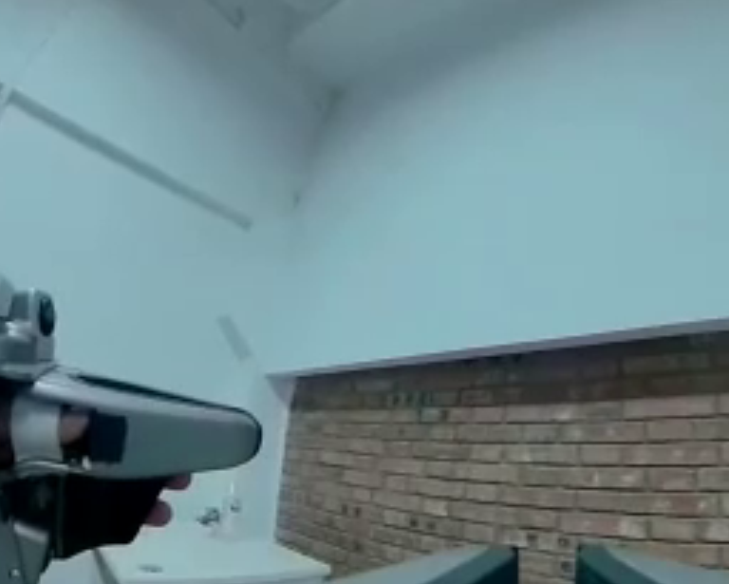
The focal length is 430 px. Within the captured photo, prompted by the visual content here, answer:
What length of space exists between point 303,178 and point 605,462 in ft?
7.064

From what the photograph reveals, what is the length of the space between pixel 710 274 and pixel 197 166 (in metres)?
2.175

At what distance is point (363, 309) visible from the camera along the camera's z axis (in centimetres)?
163.8

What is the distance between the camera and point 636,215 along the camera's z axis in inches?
35.89

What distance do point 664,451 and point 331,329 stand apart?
128.5cm

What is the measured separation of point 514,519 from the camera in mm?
1017

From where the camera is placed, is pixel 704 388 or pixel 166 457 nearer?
pixel 166 457

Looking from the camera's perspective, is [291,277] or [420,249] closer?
[420,249]

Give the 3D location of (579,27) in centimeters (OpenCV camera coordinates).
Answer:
(70.3, -102.4, 135.3)

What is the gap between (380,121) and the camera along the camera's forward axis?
84.53 inches

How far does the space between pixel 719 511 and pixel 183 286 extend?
2.143m

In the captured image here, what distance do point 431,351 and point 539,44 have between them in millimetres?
1246

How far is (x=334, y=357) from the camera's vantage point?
1.672m

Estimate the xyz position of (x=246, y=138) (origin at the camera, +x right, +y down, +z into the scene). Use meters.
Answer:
(-0.635, -0.782, 2.346)

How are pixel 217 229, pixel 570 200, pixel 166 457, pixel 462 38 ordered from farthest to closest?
pixel 217 229, pixel 462 38, pixel 570 200, pixel 166 457

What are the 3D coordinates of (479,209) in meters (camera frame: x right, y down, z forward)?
(0.355, -0.272, 1.355)

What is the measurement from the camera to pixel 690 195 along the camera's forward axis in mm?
813

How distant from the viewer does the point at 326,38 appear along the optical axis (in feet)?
7.718

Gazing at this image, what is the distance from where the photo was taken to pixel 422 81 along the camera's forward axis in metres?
2.007

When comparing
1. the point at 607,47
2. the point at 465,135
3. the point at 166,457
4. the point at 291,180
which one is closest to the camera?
the point at 166,457

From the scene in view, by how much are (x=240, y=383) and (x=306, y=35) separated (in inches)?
71.50

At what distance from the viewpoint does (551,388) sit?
1.073m

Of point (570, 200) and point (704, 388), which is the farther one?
point (570, 200)
